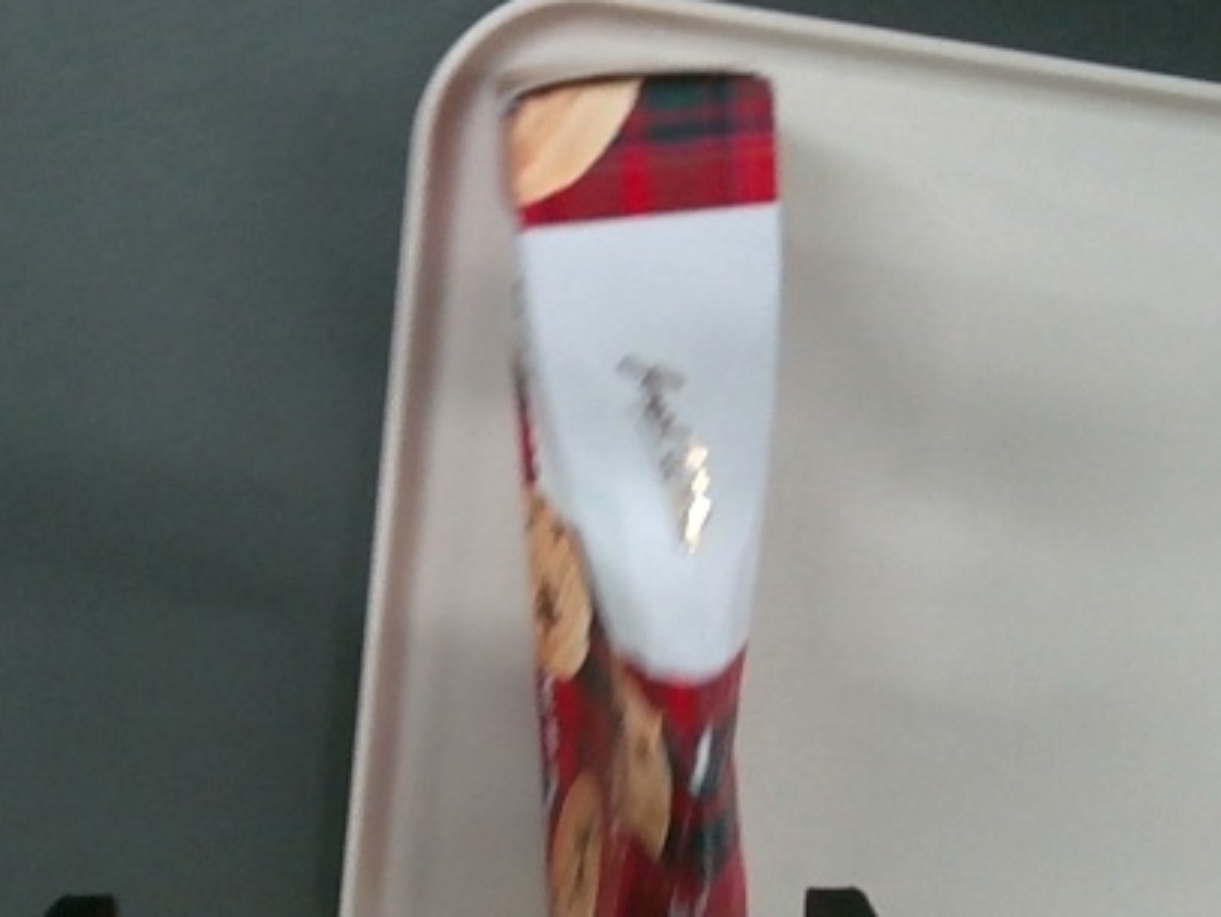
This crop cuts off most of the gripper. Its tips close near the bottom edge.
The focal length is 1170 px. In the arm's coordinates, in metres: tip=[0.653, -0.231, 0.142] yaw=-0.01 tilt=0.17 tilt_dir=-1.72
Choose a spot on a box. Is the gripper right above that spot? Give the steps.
Box: at (648, 599)
Spot straight below the gripper: (500, 556)
Offset right in the image: about 0.030 m
Offset up in the image: about 0.025 m (measured parallel to the ground, though from here the point appears below the landing spot)
Image right, in the arm's axes = (cos(yaw), sin(yaw)) = (cos(-0.01), sin(-0.01)) = (1.000, -0.010)
Image up, in the arm's axes = (-sin(yaw), cos(yaw)) = (0.010, 1.000)
Move = offset right * image right + offset up * image up = 0.030 * (1.000, -0.010) + 0.025 * (0.010, 1.000) = (0.030, 0.025) m
New position = tip + move = (0.653, -0.231) + (0.030, 0.025) = (0.683, -0.206) m
Distance to move = sqrt(0.030^2 + 0.025^2) = 0.039 m
Lined up (within 0.02 m)? 0.039 >= 0.02, so no
